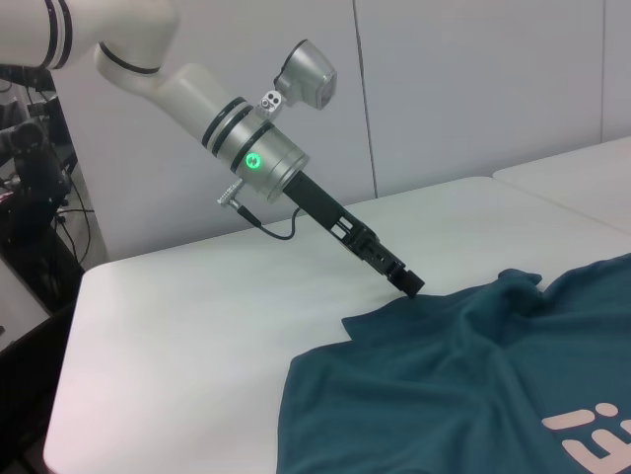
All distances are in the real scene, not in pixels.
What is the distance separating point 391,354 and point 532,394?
115mm

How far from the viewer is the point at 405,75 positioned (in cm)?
85.8

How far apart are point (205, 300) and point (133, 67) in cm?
27.8

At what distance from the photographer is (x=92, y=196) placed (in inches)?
31.92

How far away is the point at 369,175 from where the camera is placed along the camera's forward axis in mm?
898

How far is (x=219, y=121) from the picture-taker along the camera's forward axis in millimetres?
492

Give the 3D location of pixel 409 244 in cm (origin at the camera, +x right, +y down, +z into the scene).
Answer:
(10.6, 0.7, 71.6)

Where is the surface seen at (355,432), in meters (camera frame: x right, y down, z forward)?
(0.023, 0.133, 0.413)

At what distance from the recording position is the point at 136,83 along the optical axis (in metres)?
0.49

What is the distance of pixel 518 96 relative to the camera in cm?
91.7

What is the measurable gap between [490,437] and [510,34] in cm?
67.3

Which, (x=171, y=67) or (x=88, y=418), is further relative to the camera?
(x=171, y=67)

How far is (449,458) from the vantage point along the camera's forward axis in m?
0.38

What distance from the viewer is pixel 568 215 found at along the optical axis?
0.72 metres

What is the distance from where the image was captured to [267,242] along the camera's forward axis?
31.48 inches

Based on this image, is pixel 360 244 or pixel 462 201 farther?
pixel 462 201

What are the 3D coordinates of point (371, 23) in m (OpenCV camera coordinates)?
(0.068, -0.293, 0.819)

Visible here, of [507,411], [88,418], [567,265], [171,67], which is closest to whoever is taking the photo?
[507,411]

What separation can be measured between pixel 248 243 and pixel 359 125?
23.7cm

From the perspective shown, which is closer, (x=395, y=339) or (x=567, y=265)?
(x=395, y=339)

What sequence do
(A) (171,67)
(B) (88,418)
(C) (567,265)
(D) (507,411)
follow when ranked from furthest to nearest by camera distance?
(A) (171,67), (C) (567,265), (B) (88,418), (D) (507,411)

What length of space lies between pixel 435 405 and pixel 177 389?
221mm

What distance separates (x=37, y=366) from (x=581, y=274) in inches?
25.53
